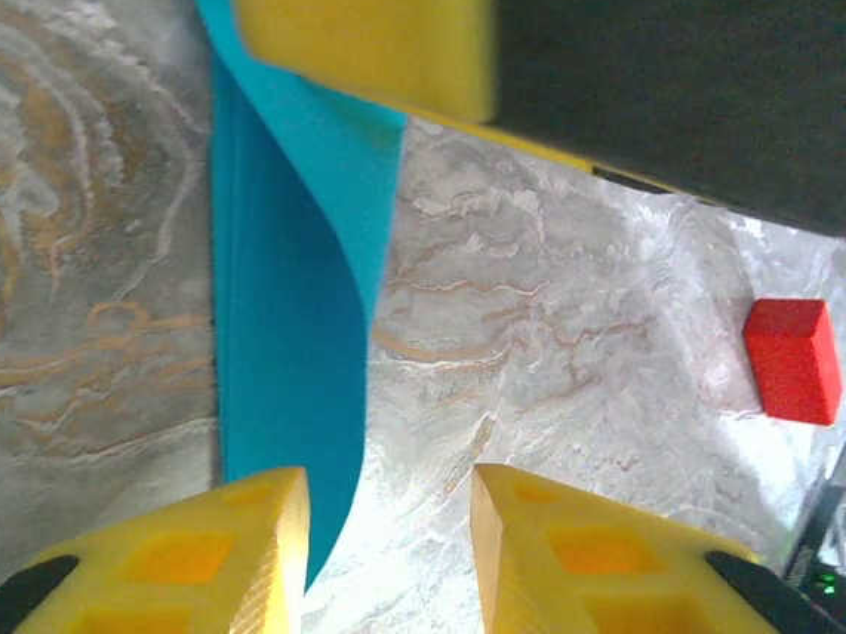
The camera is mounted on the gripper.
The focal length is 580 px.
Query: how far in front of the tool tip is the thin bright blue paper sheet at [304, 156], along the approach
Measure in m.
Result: Roughly 0.043 metres.
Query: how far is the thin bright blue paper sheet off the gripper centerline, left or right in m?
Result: Something like 0.016 metres left.
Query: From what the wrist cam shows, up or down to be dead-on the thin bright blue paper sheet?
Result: Camera frame says up.
